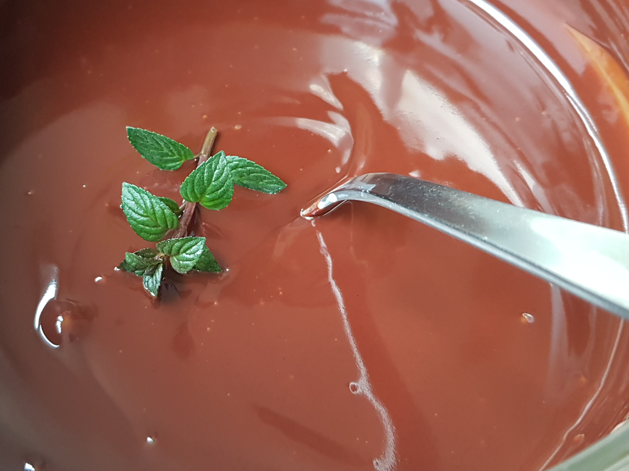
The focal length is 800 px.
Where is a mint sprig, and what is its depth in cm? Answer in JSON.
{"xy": [186, 214], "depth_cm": 17.2}
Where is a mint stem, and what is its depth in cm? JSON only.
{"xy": [194, 207], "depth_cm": 17.4}
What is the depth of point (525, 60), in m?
0.201
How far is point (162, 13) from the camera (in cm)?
20.0
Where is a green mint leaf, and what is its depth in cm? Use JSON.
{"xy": [158, 148], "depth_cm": 17.6}
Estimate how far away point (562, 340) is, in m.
0.167
